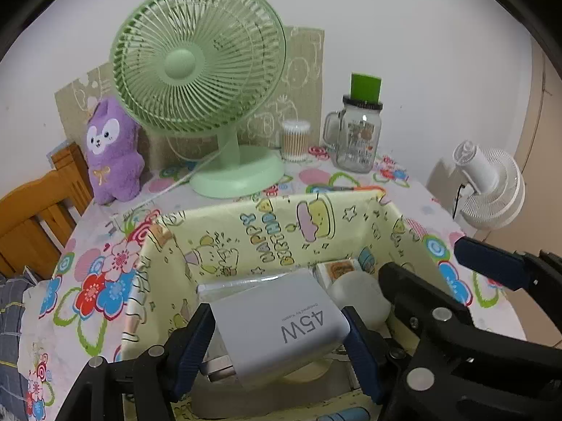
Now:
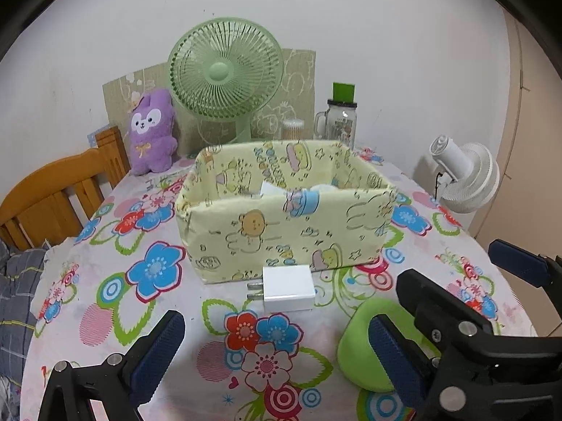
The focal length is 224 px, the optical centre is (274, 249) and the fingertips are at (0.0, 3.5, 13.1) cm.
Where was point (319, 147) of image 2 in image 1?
[350, 205]
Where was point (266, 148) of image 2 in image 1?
[261, 213]
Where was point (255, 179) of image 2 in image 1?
[245, 257]
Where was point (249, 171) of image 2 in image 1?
[235, 248]
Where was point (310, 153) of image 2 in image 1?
[336, 214]
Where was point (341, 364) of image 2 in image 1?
out of view
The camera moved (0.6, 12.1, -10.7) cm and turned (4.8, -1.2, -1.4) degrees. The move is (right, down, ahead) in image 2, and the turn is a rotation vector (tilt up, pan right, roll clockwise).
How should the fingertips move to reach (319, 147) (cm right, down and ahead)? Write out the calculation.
In image 1: (350, 205)
Lens distortion: too large to triangulate
Depth by eye ≈ 28.6 cm
Right of the camera ≈ 6.2 cm
Down from the camera ≈ -14.2 cm
Offset = (right, down, depth) - fingertips = (6.2, -14.2, 28.6) - (0.0, 3.5, 13.1) = (6.2, -17.7, 15.5) cm
If I closed now, would that point be between the fingertips? no
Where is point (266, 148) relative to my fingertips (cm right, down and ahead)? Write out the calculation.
In image 1: (261, 213)
Lens distortion: too large to triangulate
Depth by eye ≈ 27.8 cm
Right of the camera ≈ -1.2 cm
Down from the camera ≈ -13.5 cm
Offset = (right, down, depth) - fingertips = (-1.2, -13.5, 27.8) - (0.0, 3.5, 13.1) = (-1.2, -17.0, 14.7) cm
If I closed now, would that point be between the fingertips? no
